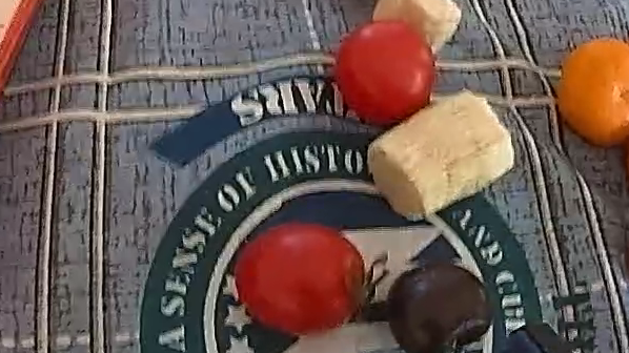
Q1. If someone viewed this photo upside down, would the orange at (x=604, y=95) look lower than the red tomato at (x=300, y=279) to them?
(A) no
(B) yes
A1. (B)

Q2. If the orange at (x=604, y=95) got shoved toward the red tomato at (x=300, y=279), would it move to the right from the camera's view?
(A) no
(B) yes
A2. (A)

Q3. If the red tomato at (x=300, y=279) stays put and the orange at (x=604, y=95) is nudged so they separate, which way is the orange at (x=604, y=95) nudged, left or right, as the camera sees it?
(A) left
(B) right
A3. (B)

